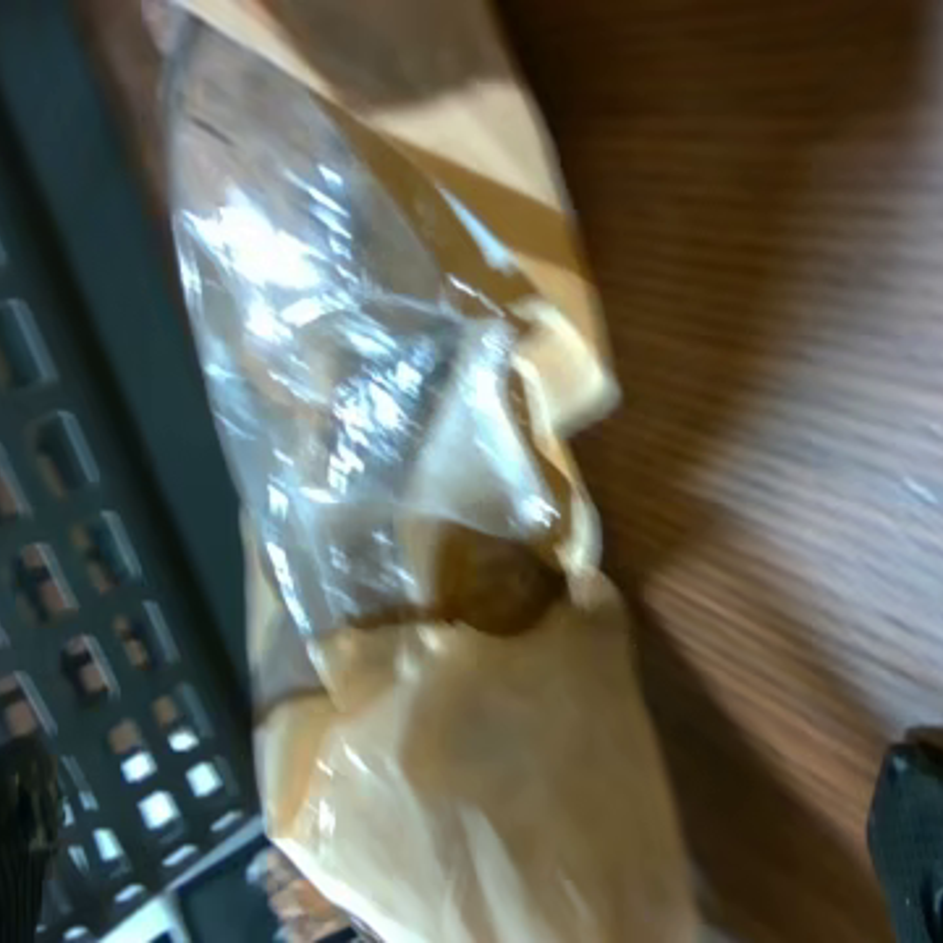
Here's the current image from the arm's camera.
Question: How far do I shift left or right to line up with the bag located at (425, 525)?
Answer: left by 6 mm

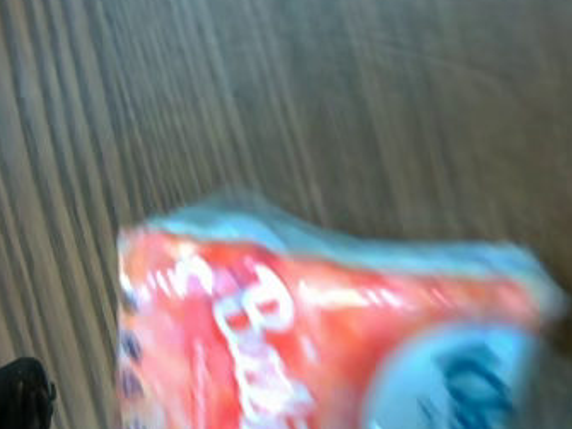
Question: How far do I shift left or right to line up with the small red snack packet located at (321, 366)?
Answer: right by 1 mm

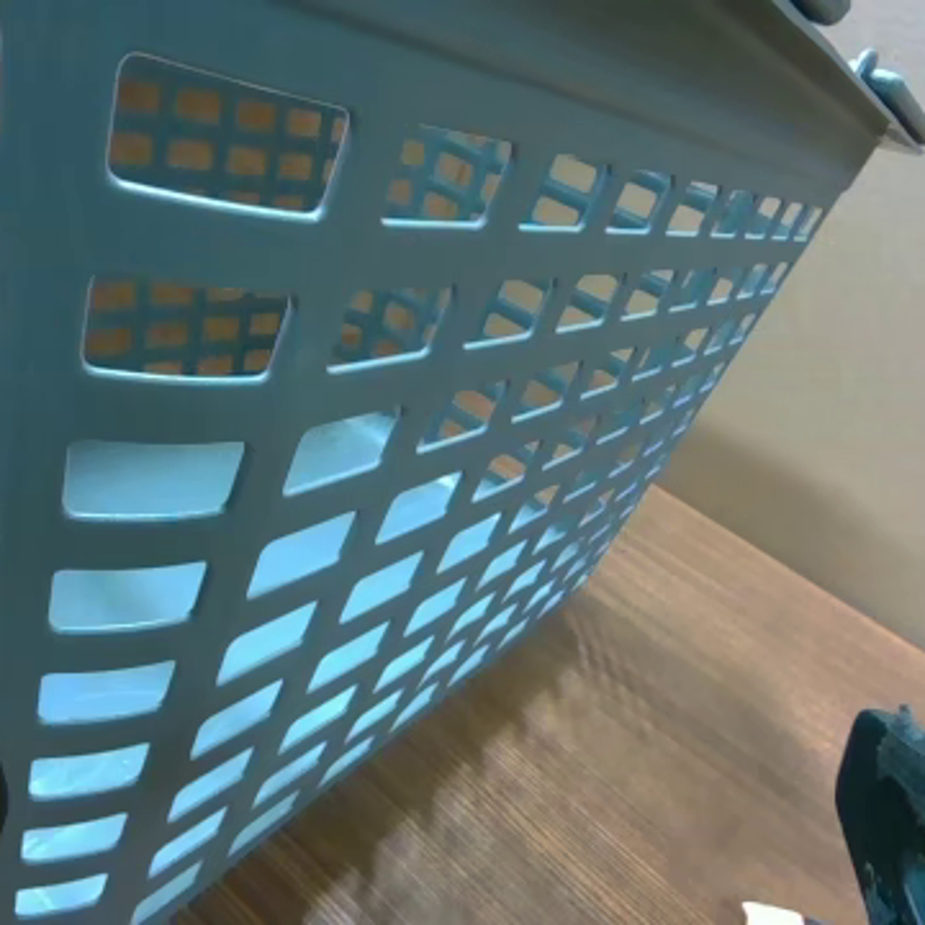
Question: How far do I shift left or right to line up with the basket located at (245, 489)?
Answer: left by 27 mm

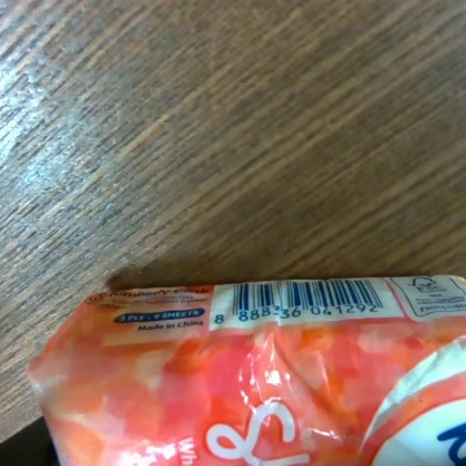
Question: How far do I shift left or right to line up with the orange-and-pink tissue pack located at (284, 376)?
Answer: right by 1 mm

